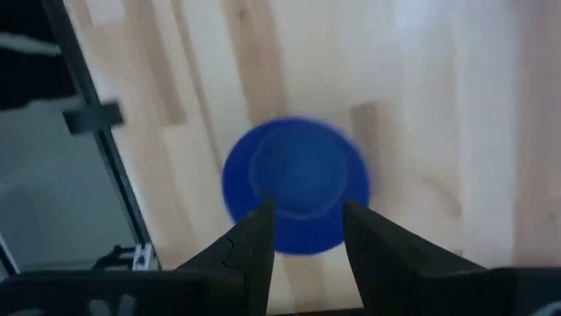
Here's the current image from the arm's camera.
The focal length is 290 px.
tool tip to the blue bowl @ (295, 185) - 151 millimeters
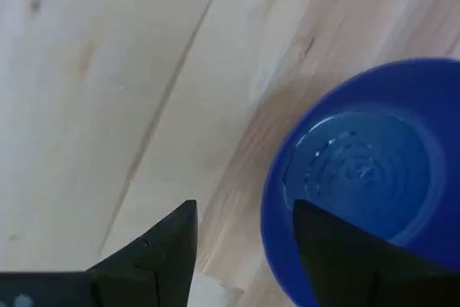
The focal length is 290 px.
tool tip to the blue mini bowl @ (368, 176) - 82 millimeters
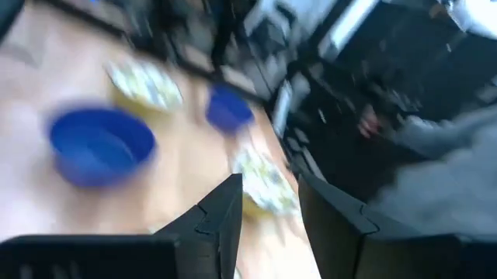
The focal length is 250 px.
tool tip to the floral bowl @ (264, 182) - 339 millimeters
